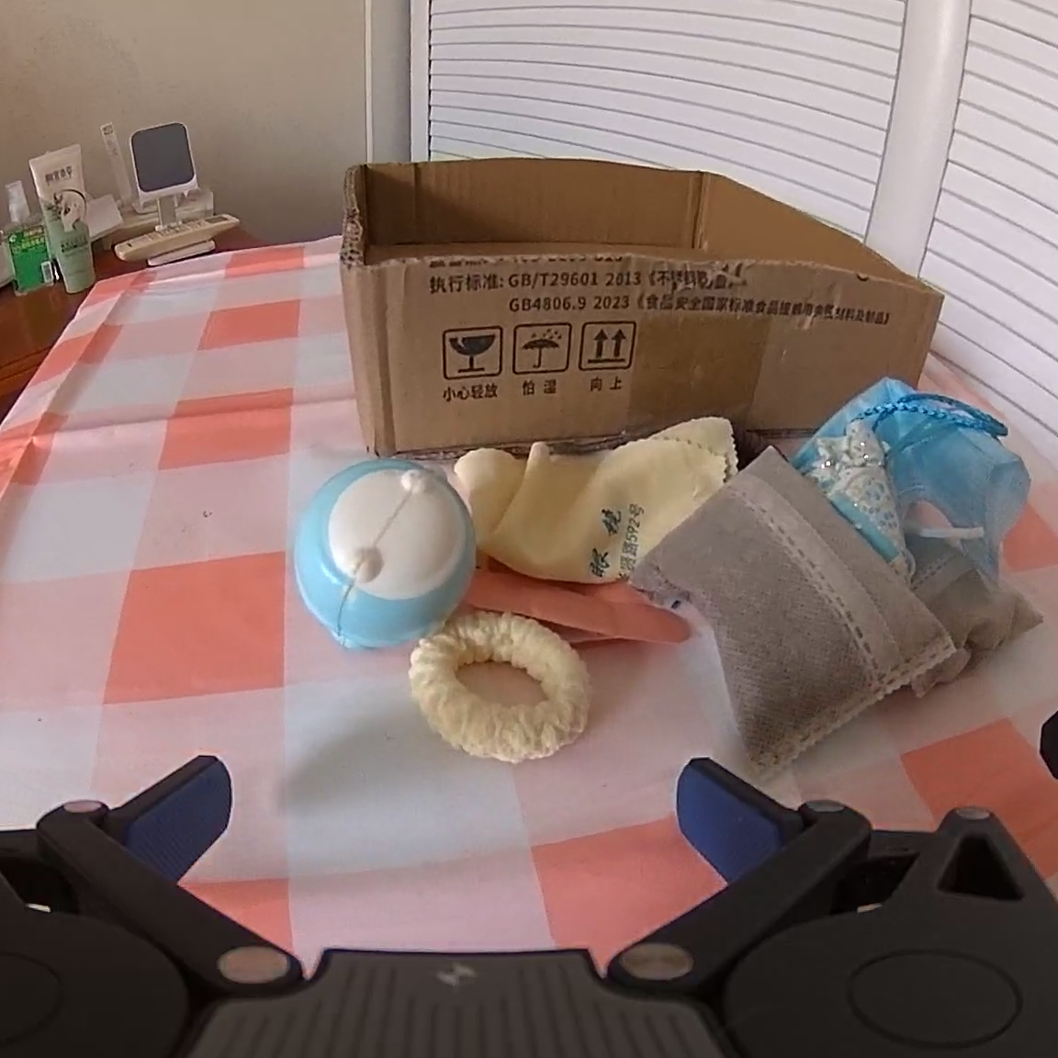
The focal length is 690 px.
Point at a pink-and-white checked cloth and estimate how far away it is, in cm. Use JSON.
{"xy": [107, 620], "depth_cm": 20.1}
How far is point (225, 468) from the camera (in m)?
0.255
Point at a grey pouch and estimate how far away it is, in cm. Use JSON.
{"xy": [817, 628], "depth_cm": 16.3}
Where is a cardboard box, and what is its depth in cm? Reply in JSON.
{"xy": [521, 301], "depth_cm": 21.1}
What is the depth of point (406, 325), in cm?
21.1
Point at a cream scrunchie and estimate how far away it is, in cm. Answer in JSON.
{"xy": [480, 728], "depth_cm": 16.4}
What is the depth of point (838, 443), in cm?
20.0
